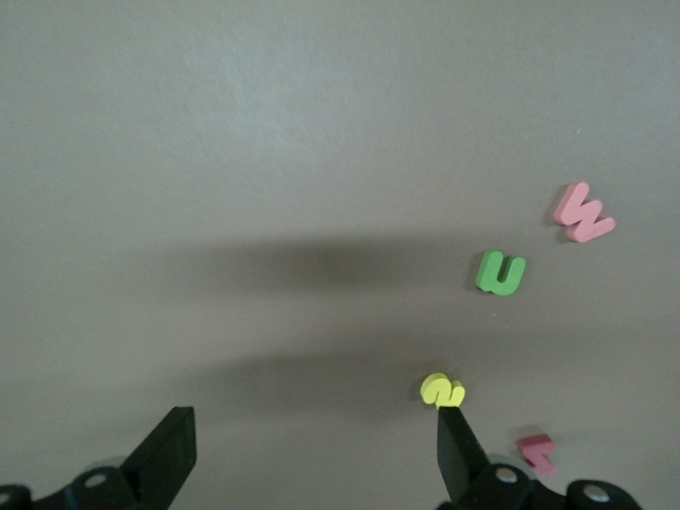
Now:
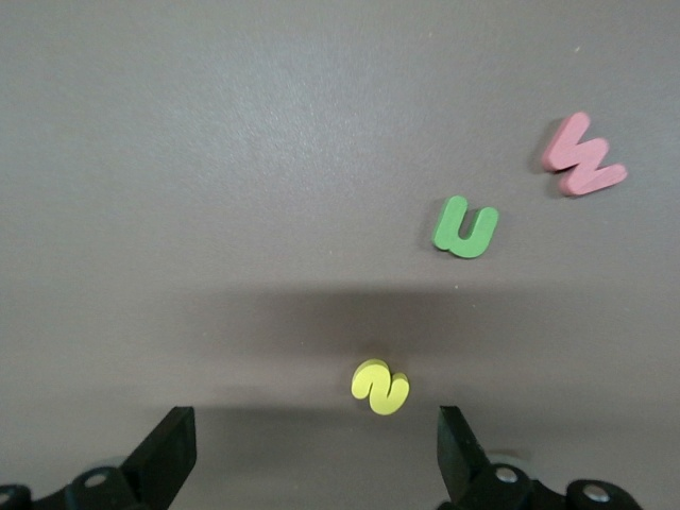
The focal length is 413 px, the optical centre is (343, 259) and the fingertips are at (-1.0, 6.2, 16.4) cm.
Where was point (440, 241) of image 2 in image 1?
[484, 285]
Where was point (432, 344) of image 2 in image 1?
[479, 359]
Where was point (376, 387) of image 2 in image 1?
[441, 394]
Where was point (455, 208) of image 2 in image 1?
[494, 260]
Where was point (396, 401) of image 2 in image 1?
[455, 402]
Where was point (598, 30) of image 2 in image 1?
[593, 117]
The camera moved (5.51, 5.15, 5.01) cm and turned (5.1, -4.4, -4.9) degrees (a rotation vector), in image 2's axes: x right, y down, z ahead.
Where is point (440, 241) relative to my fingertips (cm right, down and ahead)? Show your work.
In image 1: (484, 285)
Lens distortion: small
Without the rotation = (484, 285) rotated by (-5.1, 4.4, 4.9) degrees = (518, 337)
Disparity in y = 337 - 241 = 96 px
Pixels from centre = 337 - 259 = 78 px
Depth = (focal length * move down - pixels from centre * move ahead) / disparity = (413 * 5.15 - 78 * 5.01) / 96 = (2126.95 - 390.78) / 96 = 1736.17 / 96 = 18.1 cm
Right of the camera = (x - centre x) * depth / focal length = (440 - 343) * 18.1 / 413 = 4.3 cm
Down from the camera = (y - centre y) * depth / focal length = (241 - 259) * 18.1 / 413 = -0.8 cm
From the fingertips = (right, down, depth) - fingertips = (4.3, -0.8, 18.1) - (-1.0, 6.2, 16.4) = (5.3, -7.0, 1.7) cm
Between the fingers? no
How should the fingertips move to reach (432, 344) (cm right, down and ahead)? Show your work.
In image 1: (479, 359)
Lens distortion: small
Without the rotation = (479, 359) rotated by (-5.1, 4.4, 4.9) degrees = (508, 416)
Disparity in x = 508 - 432 = 76 px
Pixels from centre = 508 - 343 = 165 px
Depth = (focal length * move right - pixels from centre * move ahead) / disparity = (413 * 5.51 - 165 * 5.01) / 76 = (2275.63 - 826.65) / 76 = 1448.98 / 76 = 19.1 cm
Right of the camera = (x - centre x) * depth / focal length = (432 - 343) * 19.1 / 413 = 4.1 cm
Down from the camera = (y - centre y) * depth / focal length = (344 - 259) * 19.1 / 413 = 3.9 cm
From the fingertips = (right, down, depth) - fingertips = (4.1, 3.9, 19.1) - (-1.0, 6.2, 16.4) = (5.1, -2.3, 2.7) cm
Between the fingers? no
